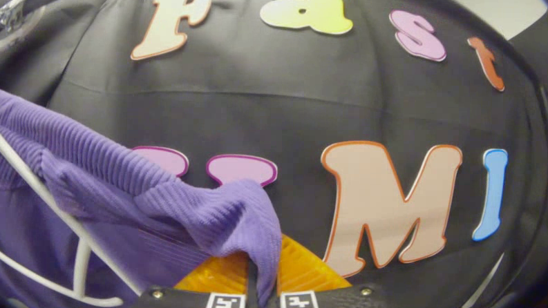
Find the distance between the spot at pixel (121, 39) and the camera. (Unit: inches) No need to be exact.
17 in
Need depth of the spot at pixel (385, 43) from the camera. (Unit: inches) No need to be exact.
18 in
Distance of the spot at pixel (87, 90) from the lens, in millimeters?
375 mm
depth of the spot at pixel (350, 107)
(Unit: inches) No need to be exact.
15 in
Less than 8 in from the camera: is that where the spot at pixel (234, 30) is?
no
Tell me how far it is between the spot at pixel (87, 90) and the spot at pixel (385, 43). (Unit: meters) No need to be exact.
0.78 m
